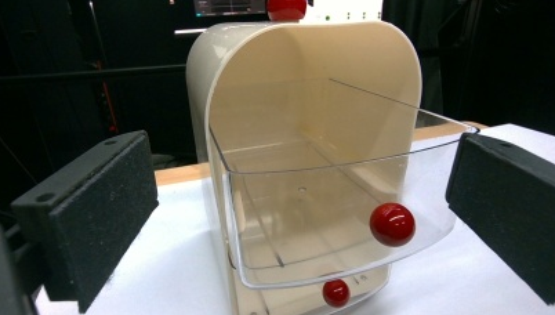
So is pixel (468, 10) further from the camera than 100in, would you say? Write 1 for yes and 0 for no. 0
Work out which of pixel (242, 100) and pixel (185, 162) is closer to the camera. pixel (242, 100)
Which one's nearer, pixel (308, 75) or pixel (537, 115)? pixel (308, 75)
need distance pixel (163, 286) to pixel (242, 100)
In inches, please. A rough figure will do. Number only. 7
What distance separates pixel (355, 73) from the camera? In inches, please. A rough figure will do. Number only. 9
